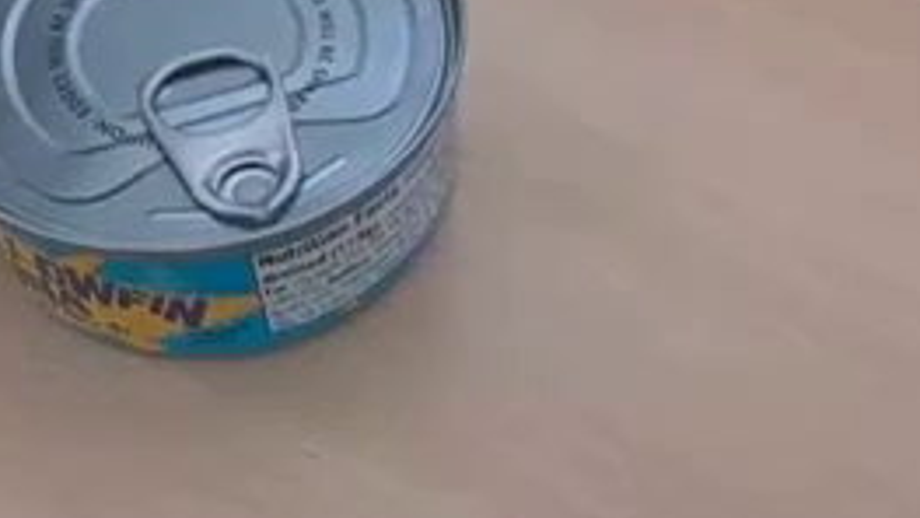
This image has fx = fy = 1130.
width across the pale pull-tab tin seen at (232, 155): 0.7 in
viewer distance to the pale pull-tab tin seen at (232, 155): 6.4 in
